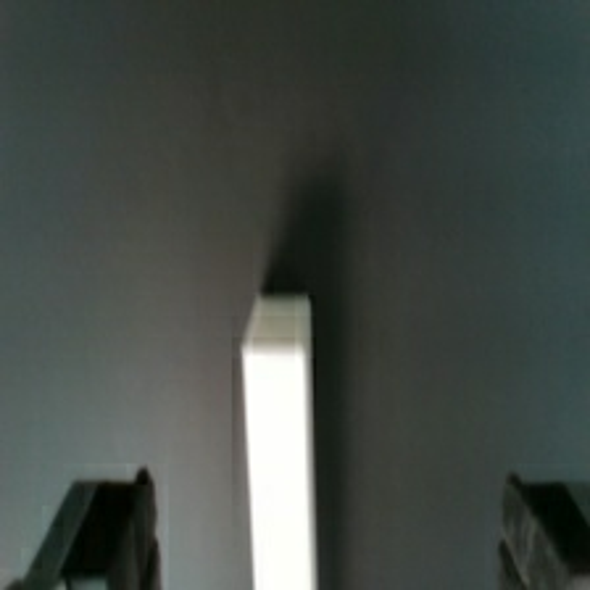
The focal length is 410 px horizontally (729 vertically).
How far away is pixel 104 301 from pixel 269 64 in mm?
86

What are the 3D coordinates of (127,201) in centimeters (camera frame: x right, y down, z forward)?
(-6.6, -1.9, 16.1)

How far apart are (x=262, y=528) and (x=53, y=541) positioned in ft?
0.263

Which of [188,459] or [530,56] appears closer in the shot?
[530,56]

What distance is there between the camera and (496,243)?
0.499ft

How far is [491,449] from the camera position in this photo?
6.53 inches

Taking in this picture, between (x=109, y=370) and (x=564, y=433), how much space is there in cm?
18.3

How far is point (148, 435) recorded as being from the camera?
17.7 centimetres

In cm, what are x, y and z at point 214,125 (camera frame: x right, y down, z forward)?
(-3.1, -3.4, 15.3)

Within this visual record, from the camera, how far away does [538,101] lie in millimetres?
143

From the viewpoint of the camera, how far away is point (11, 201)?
0.539ft

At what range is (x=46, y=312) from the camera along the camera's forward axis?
6.74 inches

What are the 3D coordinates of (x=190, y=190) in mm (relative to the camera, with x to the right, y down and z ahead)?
(-41, -21, 158)

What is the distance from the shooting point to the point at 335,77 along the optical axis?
0.483ft

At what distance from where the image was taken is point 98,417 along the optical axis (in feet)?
0.581

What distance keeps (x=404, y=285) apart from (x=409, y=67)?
0.146ft

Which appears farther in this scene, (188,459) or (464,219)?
(188,459)

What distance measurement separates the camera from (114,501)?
0.077 m

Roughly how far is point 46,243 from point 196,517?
8.8 cm

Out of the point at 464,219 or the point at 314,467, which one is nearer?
the point at 464,219

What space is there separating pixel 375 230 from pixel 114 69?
0.101 metres
